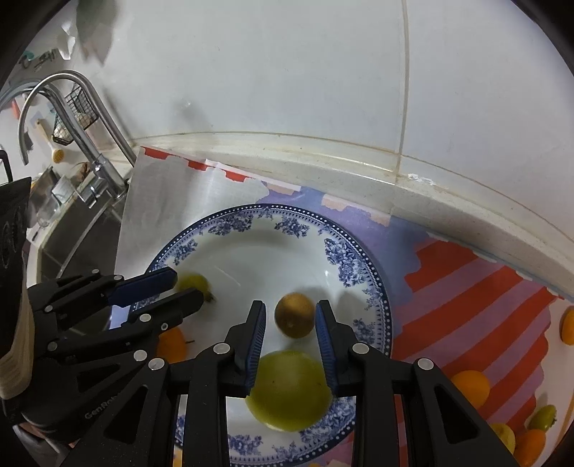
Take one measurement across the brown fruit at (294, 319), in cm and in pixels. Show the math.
Actual size ≈ 2.8 cm
Opposite edges: (294, 292), (294, 338)
Size in pixels = 338 − 292 = 46 px
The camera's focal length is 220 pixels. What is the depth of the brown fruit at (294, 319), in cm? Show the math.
Depth = focal length × actual size ÷ size in pixels = 220 × 2.8 ÷ 46 = 13.4 cm
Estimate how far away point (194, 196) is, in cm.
22.1
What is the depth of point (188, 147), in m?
0.255
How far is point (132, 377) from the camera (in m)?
0.065
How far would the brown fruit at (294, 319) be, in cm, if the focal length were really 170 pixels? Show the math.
Depth = focal length × actual size ÷ size in pixels = 170 × 2.8 ÷ 46 = 10.3 cm
